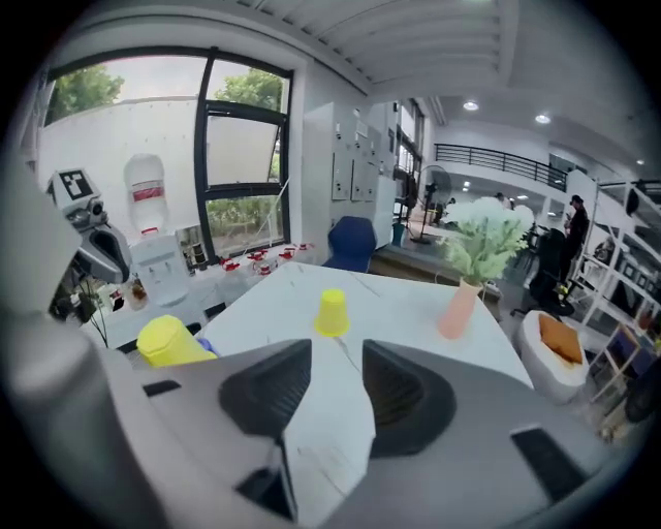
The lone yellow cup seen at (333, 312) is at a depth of 28.0 cm.
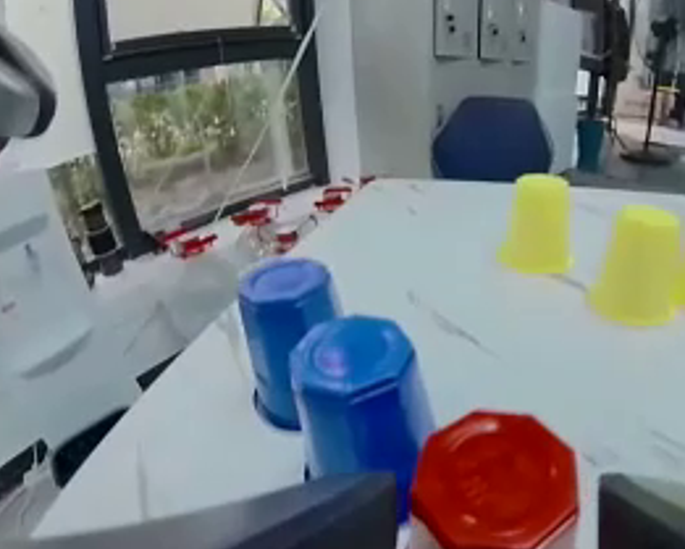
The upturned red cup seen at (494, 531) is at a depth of 9.1 cm.
